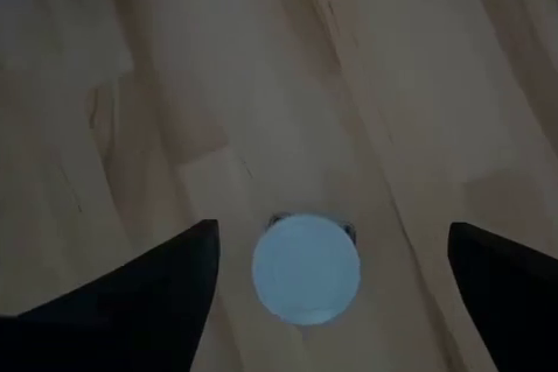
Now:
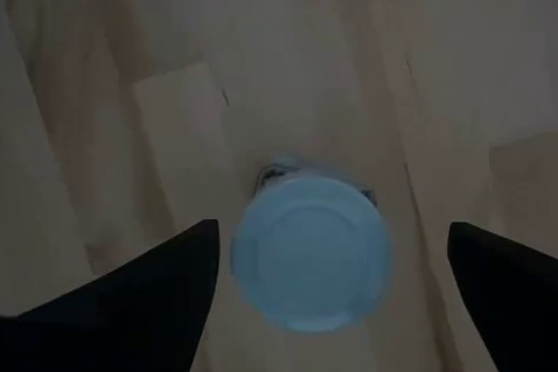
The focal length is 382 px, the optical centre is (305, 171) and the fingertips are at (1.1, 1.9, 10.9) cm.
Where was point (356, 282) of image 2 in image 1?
[337, 283]
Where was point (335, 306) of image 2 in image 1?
[324, 300]
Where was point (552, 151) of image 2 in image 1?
[516, 181]
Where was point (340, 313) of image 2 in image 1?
[328, 306]
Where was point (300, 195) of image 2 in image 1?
[292, 224]
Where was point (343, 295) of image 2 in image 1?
[328, 292]
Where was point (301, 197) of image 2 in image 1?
[293, 225]
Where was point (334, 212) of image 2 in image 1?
[316, 235]
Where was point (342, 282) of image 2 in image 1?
[327, 283]
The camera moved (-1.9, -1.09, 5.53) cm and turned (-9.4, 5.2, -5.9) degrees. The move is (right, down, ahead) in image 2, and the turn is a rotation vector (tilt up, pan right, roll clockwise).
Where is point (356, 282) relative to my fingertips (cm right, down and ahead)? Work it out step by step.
Match in image 1: (337, 283)
Lens distortion: small
With the camera's turn undone = (337, 283) rotated by (9.4, -5.2, 5.9) degrees = (294, 218)
Parallax in y = 218 − 282 = -64 px
Pixels from centre = 218 − 171 = 47 px
Depth = (focal length × move down − pixels from centre × move ahead) ÷ parallax = (382 × (-1.09) − 47 × 5.53) ÷ (-64) = (-416.38 − 259.91) ÷ (-64) = -676.29 ÷ (-64) = 10.6 cm
Right of the camera = (x − centre x) × depth ÷ focal length = (356 − 305) × 10.6 ÷ 382 = 1.4 cm
Down from the camera = (y − centre y) × depth ÷ focal length = (282 − 171) × 10.6 ÷ 382 = 3.1 cm
From the fingertips = (right, down, depth) − fingertips = (1.4, 3.1, 10.6) − (1.1, 1.9, 10.9) = (0.3, 1.2, -0.3) cm
If I closed now, would that point be between the fingertips? maybe
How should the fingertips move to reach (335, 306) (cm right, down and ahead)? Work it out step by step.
Match in image 1: (324, 300)
Lens distortion: small
With the camera's turn undone = (324, 300) rotated by (9.4, -5.2, 5.9) degrees = (280, 233)
Parallax in y = 233 − 306 = -73 px
Pixels from centre = 233 − 171 = 62 px
Depth = (focal length × move down − pixels from centre × move ahead) ÷ parallax = (382 × (-1.09) − 62 × 5.53) ÷ (-73) = (-416.38 − 342.86) ÷ (-73) = -759.24 ÷ (-73) = 10.4 cm
Right of the camera = (x − centre x) × depth ÷ focal length = (335 − 305) × 10.4 ÷ 382 = 0.8 cm
Down from the camera = (y − centre y) × depth ÷ focal length = (306 − 171) × 10.4 ÷ 382 = 3.7 cm
From the fingertips = (right, down, depth) − fingertips = (0.8, 3.7, 10.4) − (1.1, 1.9, 10.9) = (-0.3, 1.8, -0.5) cm
If I closed now, would that point be between the fingertips? maybe
